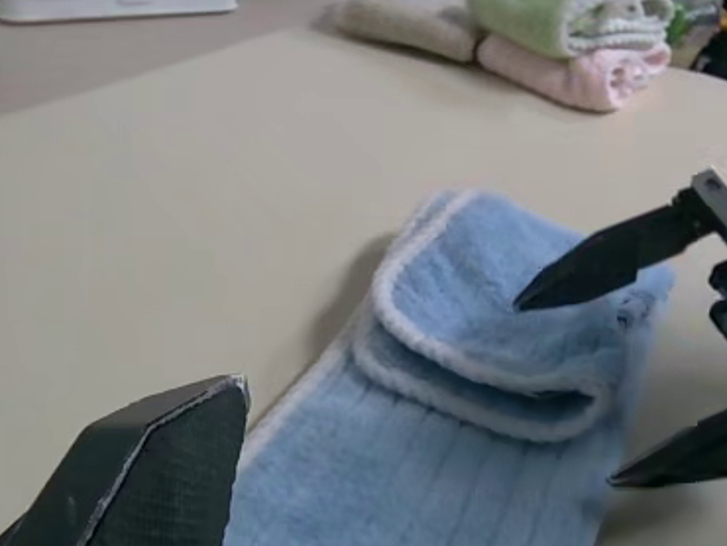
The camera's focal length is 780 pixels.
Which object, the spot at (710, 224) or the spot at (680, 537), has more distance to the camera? spot at (710, 224)
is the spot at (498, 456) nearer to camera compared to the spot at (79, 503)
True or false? false
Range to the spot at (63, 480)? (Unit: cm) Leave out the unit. 7.1
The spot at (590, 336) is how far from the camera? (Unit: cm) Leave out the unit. 31.3
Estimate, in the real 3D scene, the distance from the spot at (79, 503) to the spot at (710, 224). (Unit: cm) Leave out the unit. 26.5
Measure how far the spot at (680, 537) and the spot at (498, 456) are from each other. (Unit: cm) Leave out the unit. 6.6
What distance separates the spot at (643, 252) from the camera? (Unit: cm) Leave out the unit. 29.3
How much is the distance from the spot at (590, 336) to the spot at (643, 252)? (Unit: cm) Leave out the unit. 4.3
